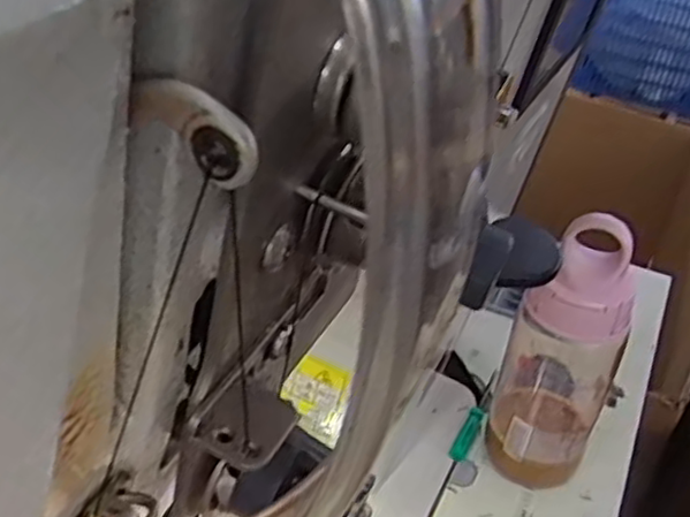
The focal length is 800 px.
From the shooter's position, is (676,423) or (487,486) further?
(676,423)

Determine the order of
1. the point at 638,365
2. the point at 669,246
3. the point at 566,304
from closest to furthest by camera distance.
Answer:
the point at 566,304
the point at 638,365
the point at 669,246

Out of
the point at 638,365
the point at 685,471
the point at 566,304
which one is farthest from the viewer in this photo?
the point at 685,471

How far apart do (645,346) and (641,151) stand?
74.4 cm

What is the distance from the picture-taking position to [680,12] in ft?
7.714

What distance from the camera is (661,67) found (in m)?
2.415

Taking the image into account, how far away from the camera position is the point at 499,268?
39.9cm

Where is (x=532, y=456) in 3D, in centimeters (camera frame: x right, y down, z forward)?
(12.3, 13.0, 52.0)

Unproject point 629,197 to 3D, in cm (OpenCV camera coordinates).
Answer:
(51.0, -10.9, 142.0)

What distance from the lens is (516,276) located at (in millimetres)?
396

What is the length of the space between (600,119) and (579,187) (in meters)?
0.171

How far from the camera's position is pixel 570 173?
4.416 ft

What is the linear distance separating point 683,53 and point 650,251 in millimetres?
1149

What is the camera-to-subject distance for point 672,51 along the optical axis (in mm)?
2398

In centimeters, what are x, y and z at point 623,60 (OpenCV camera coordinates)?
(84.8, -60.2, 241.2)

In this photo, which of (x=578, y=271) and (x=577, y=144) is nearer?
(x=578, y=271)

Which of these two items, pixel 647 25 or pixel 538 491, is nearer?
pixel 538 491

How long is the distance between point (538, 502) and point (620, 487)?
0.191 feet

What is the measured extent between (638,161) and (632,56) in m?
1.215

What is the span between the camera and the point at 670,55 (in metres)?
2.402

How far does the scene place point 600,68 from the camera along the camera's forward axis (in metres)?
2.364

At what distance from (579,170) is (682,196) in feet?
0.773

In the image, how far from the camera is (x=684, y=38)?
238.8cm
